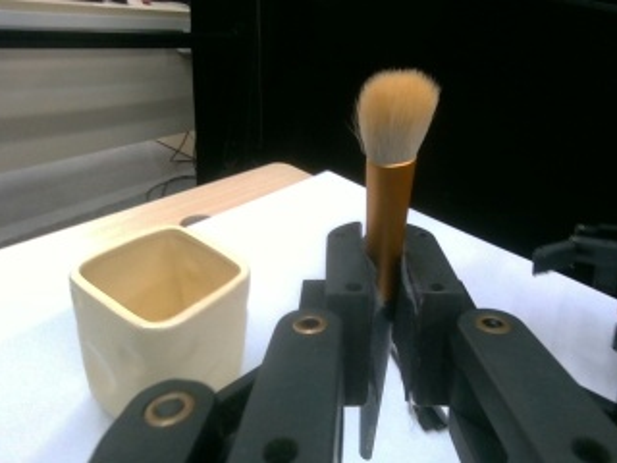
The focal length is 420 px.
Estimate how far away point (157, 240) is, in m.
0.29
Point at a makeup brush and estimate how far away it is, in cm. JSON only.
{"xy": [398, 99], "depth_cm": 7.2}
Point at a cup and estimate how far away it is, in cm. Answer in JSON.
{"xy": [159, 290], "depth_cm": 30.3}
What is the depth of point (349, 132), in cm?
135.4
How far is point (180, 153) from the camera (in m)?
2.08
